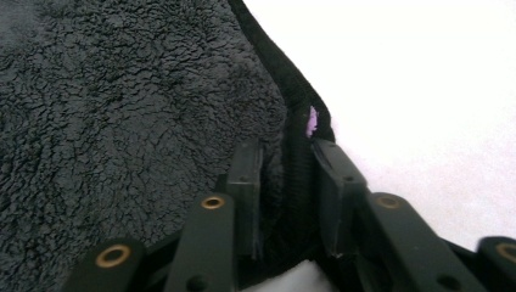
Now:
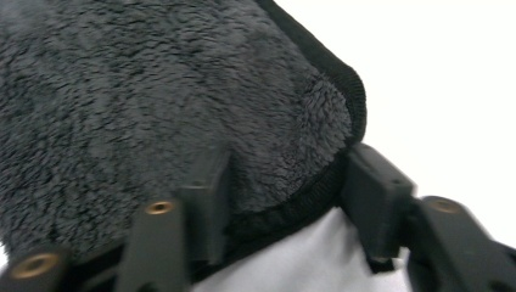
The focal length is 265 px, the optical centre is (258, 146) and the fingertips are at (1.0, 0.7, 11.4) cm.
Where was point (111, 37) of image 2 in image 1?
[95, 59]
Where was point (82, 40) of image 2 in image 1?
[65, 60]
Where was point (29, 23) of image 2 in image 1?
[17, 39]
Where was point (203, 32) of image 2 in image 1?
[187, 62]
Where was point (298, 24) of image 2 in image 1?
[285, 63]
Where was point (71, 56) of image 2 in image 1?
[52, 76]
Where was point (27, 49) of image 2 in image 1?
[9, 65]
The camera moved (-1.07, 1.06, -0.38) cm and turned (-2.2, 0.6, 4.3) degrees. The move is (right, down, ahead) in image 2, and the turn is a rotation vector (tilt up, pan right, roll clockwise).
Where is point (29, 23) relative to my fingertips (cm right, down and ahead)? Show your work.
Match in image 1: (17, 39)
Lens distortion: small
With the camera's turn undone = (17, 39) rotated by (2.2, -0.6, -4.3) degrees = (0, 45)
Disparity in x = 0 - 29 = -29 px
Pixels from centre = 0 - 258 = -258 px
Depth = (focal length * move right - pixels from centre * move ahead) / disparity = (265 * (-1.07) - (-258) * (-0.38)) / (-29) = (-283.55 - 98.04) / (-29) = -381.59 / (-29) = 13.2 cm
Right of the camera = (x - centre x) * depth / focal length = (29 - 258) * 13.2 / 265 = -11.4 cm
Down from the camera = (y - centre y) * depth / focal length = (23 - 146) * 13.2 / 265 = -6.1 cm
Offset = (right, down, depth) - fingertips = (-11.4, -6.1, 13.2) - (1.0, 0.7, 11.4) = (-12.4, -6.8, 1.8) cm
Would closing now pinch that exact spot? no
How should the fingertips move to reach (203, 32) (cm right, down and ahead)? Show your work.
Match in image 1: (187, 62)
Lens distortion: small
With the camera's turn undone = (187, 62) rotated by (2.2, -0.6, -4.3) degrees = (177, 56)
Disparity in x = 177 - 203 = -26 px
Pixels from centre = 177 - 258 = -81 px
Depth = (focal length * move right - pixels from centre * move ahead) / disparity = (265 * (-1.07) - (-81) * (-0.38)) / (-26) = (-283.55 - 30.78) / (-26) = -314.33 / (-26) = 12.1 cm
Right of the camera = (x - centre x) * depth / focal length = (203 - 258) * 12.1 / 265 = -2.5 cm
Down from the camera = (y - centre y) * depth / focal length = (32 - 146) * 12.1 / 265 = -5.2 cm
Offset = (right, down, depth) - fingertips = (-2.5, -5.2, 12.1) - (1.0, 0.7, 11.4) = (-3.5, -5.9, 0.7) cm
Would closing now pinch that exact spot? no
